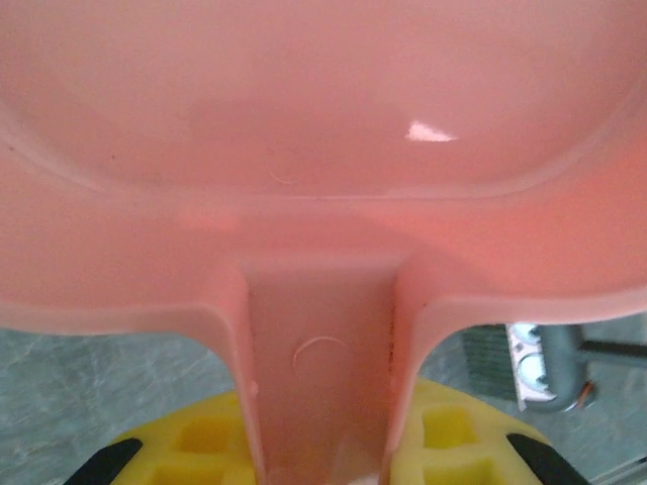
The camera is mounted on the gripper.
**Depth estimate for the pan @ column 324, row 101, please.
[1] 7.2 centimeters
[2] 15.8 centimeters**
1

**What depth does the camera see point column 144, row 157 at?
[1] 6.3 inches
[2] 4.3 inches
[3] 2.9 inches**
3

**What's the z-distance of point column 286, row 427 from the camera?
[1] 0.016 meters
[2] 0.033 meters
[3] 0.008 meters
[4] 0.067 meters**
4

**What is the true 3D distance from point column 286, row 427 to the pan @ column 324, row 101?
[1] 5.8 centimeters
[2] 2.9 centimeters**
1

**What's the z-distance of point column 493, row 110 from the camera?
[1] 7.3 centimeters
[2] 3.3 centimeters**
1

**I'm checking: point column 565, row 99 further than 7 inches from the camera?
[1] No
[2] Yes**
1

